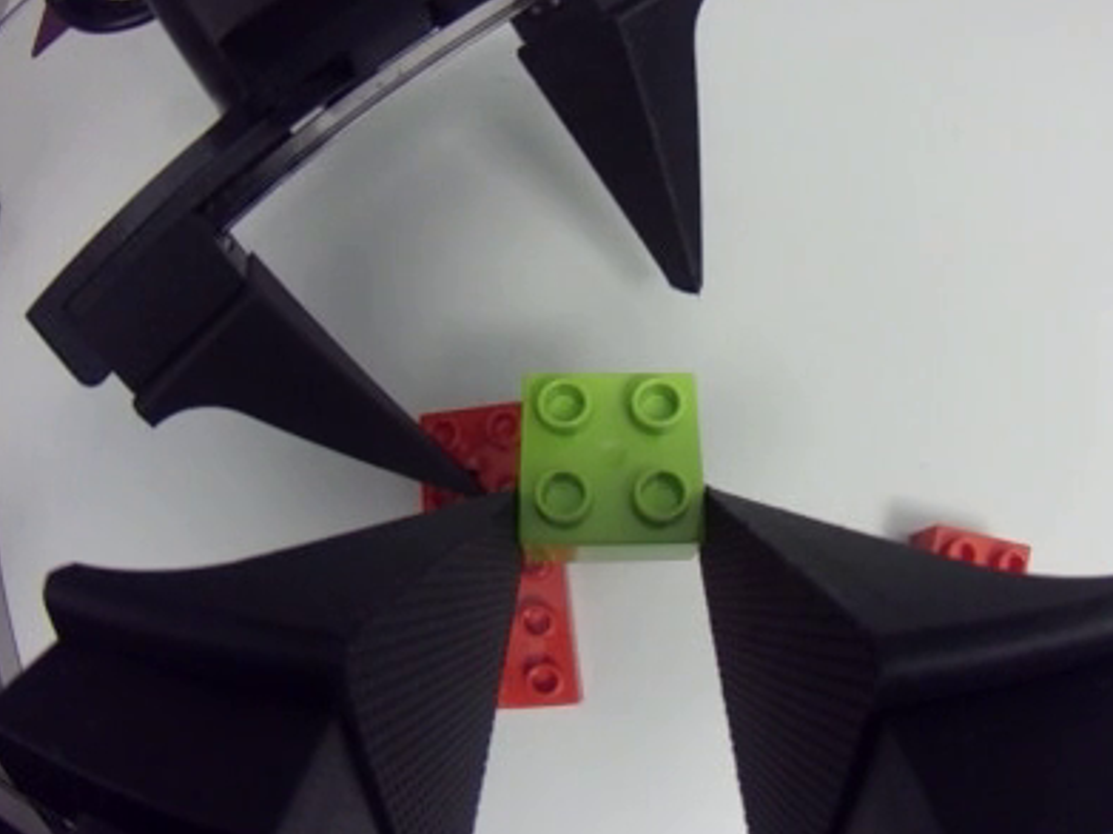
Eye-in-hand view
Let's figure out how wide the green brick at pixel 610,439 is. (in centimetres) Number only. 3.0
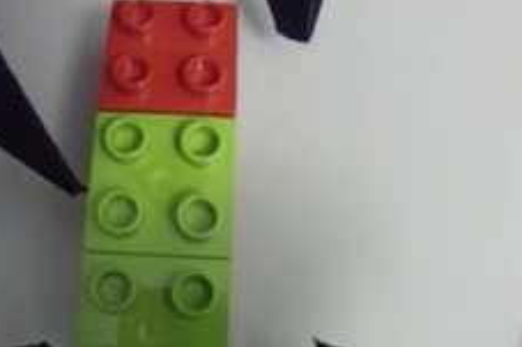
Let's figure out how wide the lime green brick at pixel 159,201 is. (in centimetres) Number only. 3.0
